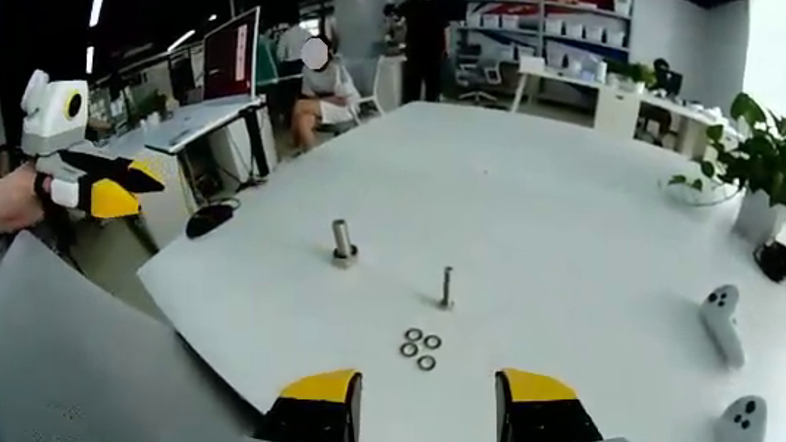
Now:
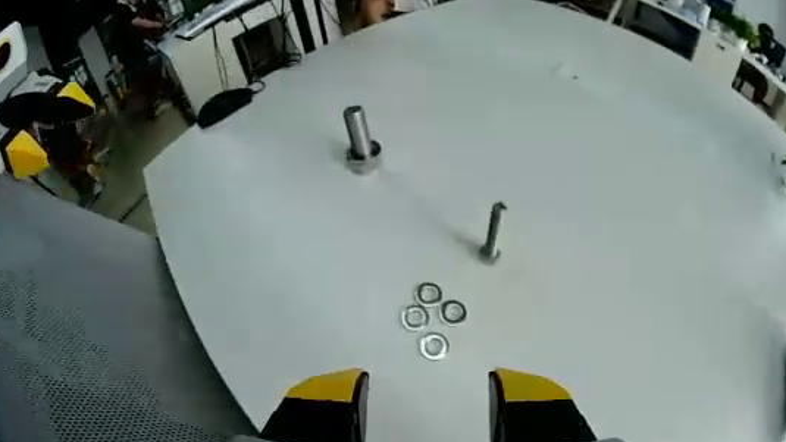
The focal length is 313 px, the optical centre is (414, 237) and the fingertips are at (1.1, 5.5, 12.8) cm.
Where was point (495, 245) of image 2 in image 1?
[450, 298]
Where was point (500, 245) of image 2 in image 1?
[453, 298]
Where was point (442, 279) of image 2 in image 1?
[420, 324]
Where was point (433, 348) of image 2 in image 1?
[426, 365]
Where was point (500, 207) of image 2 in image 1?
[449, 269]
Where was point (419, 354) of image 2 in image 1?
[417, 370]
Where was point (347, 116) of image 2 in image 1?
[334, 228]
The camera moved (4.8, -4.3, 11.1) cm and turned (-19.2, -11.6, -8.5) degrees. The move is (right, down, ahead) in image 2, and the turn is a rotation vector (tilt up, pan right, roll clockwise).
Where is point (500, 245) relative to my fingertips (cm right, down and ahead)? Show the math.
In image 1: (453, 298)
Lens distortion: small
Corrected for the turn = (453, 298) rotated by (19.2, 11.6, 8.5) degrees = (517, 203)
Disparity in y = 203 - 245 = -42 px
Pixels from centre = 203 - 237 = -34 px
Depth = (focal length * move down - pixels from centre * move ahead) / disparity = (313 * (-4.3) - (-34) * 11.1) / (-42) = (-1345.9 - (-377.4)) / (-42) = -968.5 / (-42) = 23.1 cm
Right of the camera = (x - centre x) * depth / focal length = (500 - 414) * 23.1 / 313 = 6.3 cm
Down from the camera = (y - centre y) * depth / focal length = (245 - 237) * 23.1 / 313 = 0.6 cm
Offset = (right, down, depth) - fingertips = (6.3, 0.6, 23.1) - (1.1, 5.5, 12.8) = (5.2, -4.9, 10.3) cm
Between the fingers? no
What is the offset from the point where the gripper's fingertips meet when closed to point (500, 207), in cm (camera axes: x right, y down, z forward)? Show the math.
In image 1: (449, 269)
Lens distortion: small
Corrected for the turn = (449, 269) rotated by (19.2, 11.6, 8.5) degrees = (520, 172)
Disparity in y = 172 - 207 = -35 px
Pixels from centre = 172 - 237 = -65 px
Depth = (focal length * move down - pixels from centre * move ahead) / disparity = (313 * (-4.3) - (-65) * 11.1) / (-35) = (-1345.9 - (-721.5)) / (-35) = -624.4 / (-35) = 17.8 cm
Right of the camera: about 5.1 cm
Down from the camera: about -1.8 cm
Offset = (right, down, depth) - fingertips = (5.1, -1.8, 17.8) - (1.1, 5.5, 12.8) = (4.0, -7.3, 5.0) cm
Between the fingers? no
